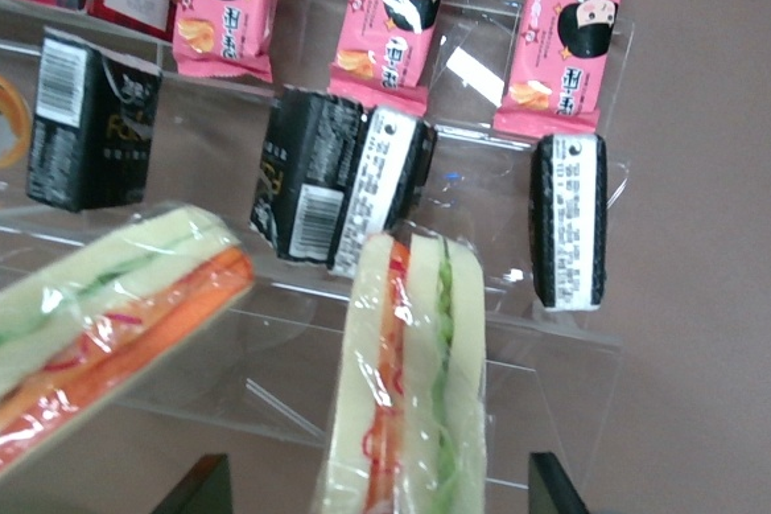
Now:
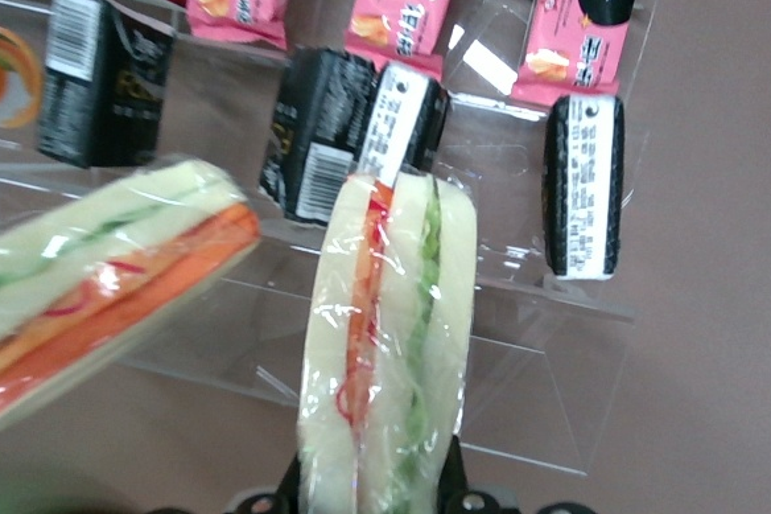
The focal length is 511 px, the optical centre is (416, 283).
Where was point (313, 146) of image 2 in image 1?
[304, 187]
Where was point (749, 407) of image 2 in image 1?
[734, 417]
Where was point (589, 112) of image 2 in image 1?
[572, 151]
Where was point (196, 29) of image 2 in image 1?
[181, 64]
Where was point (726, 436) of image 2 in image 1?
[714, 446]
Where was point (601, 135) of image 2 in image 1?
[584, 172]
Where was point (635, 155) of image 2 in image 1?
[617, 176]
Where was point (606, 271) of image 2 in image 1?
[593, 302]
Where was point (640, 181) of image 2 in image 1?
[622, 202]
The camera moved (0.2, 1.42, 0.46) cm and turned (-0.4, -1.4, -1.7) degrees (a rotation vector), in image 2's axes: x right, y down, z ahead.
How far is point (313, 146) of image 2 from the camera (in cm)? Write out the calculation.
Same point in image 1: (304, 187)
Lens distortion: small
Without the rotation = (304, 187) rotated by (0.4, 1.4, 1.7) degrees = (320, 181)
Shift in y = 181 - 146 = 35 px
Pixels from centre = 181 - 283 = -102 px
Depth = (focal length * move down - pixels from centre * move ahead) / shift = (511 * 1.42 - (-102) * 0.46) / 35 = (725.62 - (-46.92)) / 35 = 772.54 / 35 = 22.1 cm
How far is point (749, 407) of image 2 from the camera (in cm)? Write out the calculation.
Same point in image 1: (734, 417)
Lens distortion: small
Without the rotation = (734, 417) rotated by (0.4, 1.4, 1.7) degrees = (747, 425)
Shift in y = 425 - 407 = 18 px
Pixels from centre = 425 - 283 = 142 px
Depth = (focal length * move down - pixels from centre * move ahead) / shift = (511 * 1.42 - 142 * 0.46) / 18 = (725.62 - 65.32) / 18 = 660.3 / 18 = 36.7 cm
